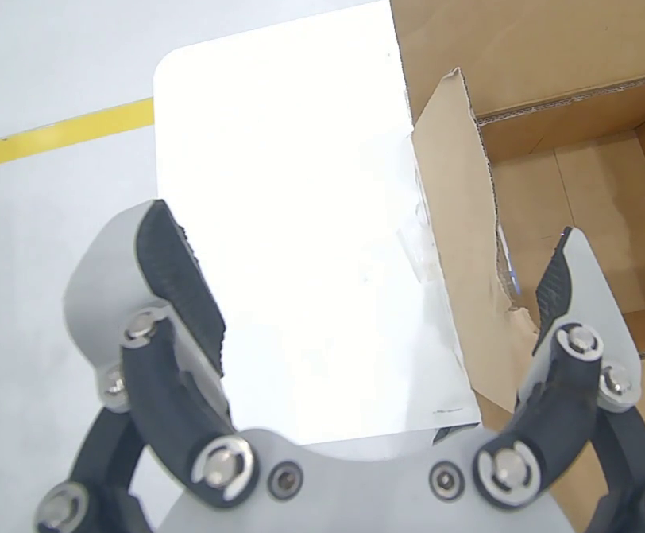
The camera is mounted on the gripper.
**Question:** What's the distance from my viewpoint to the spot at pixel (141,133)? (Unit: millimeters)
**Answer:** It's about 1287 millimeters away.

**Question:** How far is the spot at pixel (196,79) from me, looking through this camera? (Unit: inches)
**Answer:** The spot at pixel (196,79) sits about 22.4 inches away.

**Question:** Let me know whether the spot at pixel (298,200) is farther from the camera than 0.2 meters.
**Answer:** yes

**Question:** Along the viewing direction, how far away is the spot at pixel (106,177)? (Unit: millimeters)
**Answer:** Somewhere near 1310 millimeters.

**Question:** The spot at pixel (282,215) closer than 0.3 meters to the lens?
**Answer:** no

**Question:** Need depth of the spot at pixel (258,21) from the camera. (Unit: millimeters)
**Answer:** Approximately 1199 millimeters.

